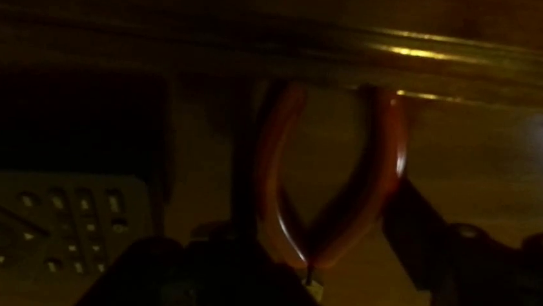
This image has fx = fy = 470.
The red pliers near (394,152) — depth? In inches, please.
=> 6.1in
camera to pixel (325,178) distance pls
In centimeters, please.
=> 17.3cm
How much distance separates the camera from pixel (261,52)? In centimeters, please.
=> 13.9cm
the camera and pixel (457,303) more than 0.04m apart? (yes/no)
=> yes
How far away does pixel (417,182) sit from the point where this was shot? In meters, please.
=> 0.177m
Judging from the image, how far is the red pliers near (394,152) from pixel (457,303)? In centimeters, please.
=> 6.7cm
